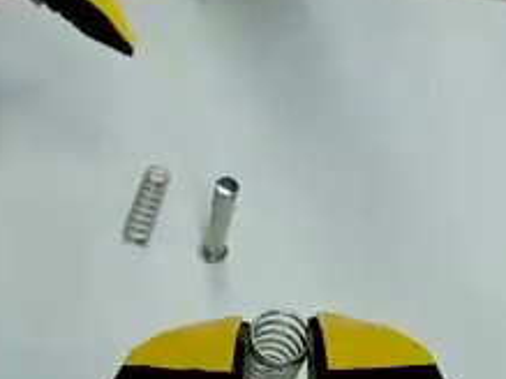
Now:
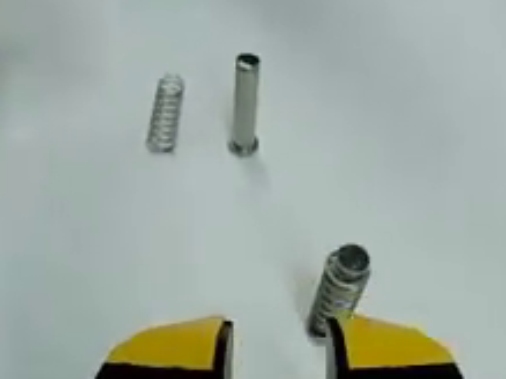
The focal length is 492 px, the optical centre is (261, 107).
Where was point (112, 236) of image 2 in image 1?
[74, 317]
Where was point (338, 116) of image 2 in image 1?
[309, 235]
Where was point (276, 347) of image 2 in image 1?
out of view
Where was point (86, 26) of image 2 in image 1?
[91, 85]
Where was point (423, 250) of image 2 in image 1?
out of view
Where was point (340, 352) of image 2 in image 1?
on the gripper
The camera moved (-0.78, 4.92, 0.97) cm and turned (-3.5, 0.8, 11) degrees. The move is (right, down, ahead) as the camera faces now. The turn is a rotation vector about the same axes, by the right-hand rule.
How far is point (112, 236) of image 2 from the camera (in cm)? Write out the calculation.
Same point in image 1: (74, 317)
Lens distortion: too large to triangulate
Depth by eye ≈ 21.6 cm
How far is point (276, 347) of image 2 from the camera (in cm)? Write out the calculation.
Same point in image 1: out of view, so can't triangulate
Depth by eye ≈ 18.0 cm
